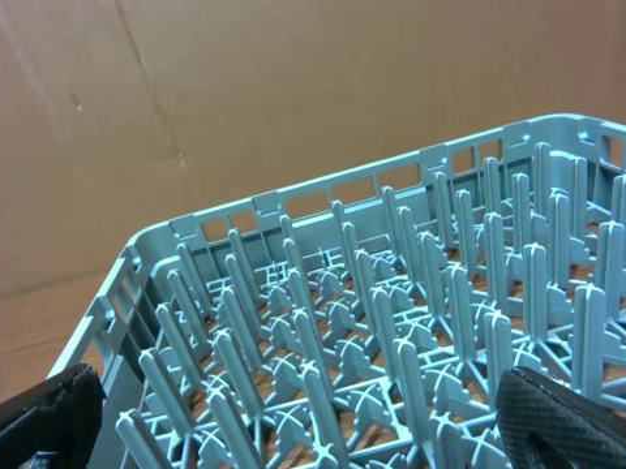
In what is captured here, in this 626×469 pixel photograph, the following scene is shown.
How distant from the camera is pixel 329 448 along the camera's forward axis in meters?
0.242

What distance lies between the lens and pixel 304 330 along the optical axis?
0.274 metres

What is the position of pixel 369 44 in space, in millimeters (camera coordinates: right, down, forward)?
(71, -239, 533)

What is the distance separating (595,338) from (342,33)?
438 millimetres

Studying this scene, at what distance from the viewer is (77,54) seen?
0.512 meters

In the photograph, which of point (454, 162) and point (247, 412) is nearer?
point (247, 412)

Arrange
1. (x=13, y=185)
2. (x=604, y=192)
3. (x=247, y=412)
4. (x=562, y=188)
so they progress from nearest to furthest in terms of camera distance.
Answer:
(x=247, y=412)
(x=604, y=192)
(x=562, y=188)
(x=13, y=185)

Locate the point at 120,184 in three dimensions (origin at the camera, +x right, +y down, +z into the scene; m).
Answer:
(-0.272, -0.071, 0.588)

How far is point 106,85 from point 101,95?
0.016 metres

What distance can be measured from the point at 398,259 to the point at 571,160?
209 mm

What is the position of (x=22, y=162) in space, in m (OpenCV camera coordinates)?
(-0.400, -0.100, 0.565)

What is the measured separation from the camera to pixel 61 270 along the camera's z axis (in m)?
0.641

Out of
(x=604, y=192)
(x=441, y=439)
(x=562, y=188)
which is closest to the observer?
(x=441, y=439)

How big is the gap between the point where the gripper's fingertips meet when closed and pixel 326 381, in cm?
19.8

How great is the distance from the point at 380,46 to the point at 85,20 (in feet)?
1.188

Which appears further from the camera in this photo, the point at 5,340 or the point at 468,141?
the point at 5,340

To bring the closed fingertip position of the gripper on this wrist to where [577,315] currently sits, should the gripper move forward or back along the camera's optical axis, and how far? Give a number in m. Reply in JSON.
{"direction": "forward", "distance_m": 0.138}

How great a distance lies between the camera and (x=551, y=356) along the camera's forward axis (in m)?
0.290

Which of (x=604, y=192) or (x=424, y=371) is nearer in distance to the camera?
(x=424, y=371)

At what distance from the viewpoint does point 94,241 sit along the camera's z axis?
62.4 centimetres

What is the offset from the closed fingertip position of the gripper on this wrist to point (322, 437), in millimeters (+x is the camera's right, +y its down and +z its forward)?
(9, 80, 145)

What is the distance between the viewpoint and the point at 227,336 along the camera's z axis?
0.861ft

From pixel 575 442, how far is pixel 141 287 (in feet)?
1.320

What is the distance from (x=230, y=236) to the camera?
438mm

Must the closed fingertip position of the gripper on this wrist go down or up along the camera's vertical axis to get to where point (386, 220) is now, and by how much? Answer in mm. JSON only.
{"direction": "up", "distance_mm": 49}

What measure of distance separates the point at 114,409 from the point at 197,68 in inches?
16.10

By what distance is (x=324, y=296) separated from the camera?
1.337 ft
